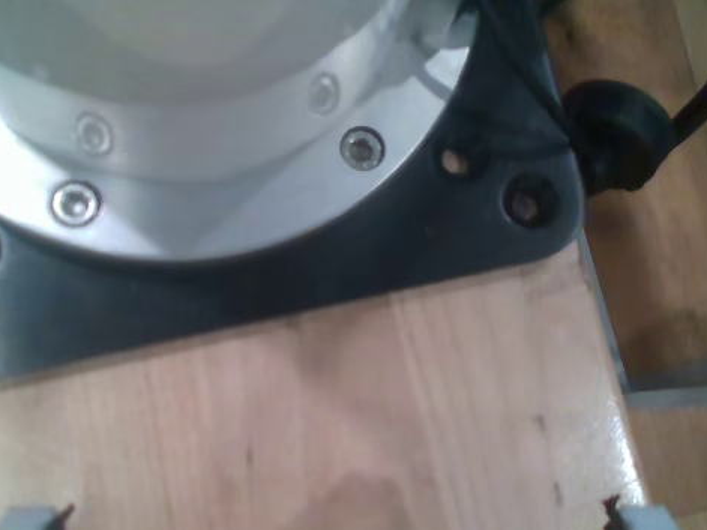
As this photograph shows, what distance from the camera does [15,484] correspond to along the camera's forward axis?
173 millimetres

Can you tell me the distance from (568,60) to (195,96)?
3.033ft

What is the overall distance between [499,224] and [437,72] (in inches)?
1.48

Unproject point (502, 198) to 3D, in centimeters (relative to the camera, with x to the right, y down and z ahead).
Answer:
(3.1, -1.4, 19.0)

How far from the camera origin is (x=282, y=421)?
0.596 ft

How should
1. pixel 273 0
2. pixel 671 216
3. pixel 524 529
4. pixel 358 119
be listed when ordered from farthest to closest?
pixel 671 216 → pixel 524 529 → pixel 358 119 → pixel 273 0

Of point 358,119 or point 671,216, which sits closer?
point 358,119

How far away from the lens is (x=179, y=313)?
0.534 ft

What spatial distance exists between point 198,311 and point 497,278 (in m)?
0.065

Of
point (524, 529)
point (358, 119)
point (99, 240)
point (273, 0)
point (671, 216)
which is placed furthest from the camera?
point (671, 216)

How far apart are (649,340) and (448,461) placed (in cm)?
77.7

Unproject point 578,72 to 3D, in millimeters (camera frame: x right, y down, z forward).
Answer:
(237, -202, 970)

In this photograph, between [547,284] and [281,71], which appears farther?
[547,284]

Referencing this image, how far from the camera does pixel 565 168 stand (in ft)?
0.630

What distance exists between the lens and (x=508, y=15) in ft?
0.509

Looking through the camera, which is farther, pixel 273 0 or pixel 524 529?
pixel 524 529

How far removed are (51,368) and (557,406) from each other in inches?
3.96

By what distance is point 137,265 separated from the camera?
164mm

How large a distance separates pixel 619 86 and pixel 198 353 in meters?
0.102

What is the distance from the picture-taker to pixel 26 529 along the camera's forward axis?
118 millimetres

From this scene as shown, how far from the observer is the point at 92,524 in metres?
0.174

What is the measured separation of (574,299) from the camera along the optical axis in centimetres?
19.3

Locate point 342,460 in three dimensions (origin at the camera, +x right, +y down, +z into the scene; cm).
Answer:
(-0.2, 3.9, 18.2)
